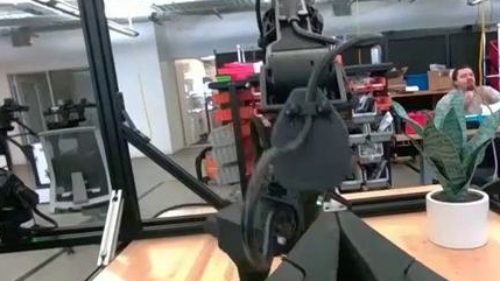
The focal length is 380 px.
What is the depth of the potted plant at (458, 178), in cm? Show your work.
Actual size ≈ 22.3 cm
Endpoints: (448, 104), (468, 247)
Size in pixels = √((468 − 448)² + (247 − 104)²) = 144 px
Depth = focal length × actual size ÷ size in pixels = 380 × 22.3 ÷ 144 = 58.8 cm
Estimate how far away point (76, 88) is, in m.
4.660
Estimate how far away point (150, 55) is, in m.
4.803
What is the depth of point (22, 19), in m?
4.565
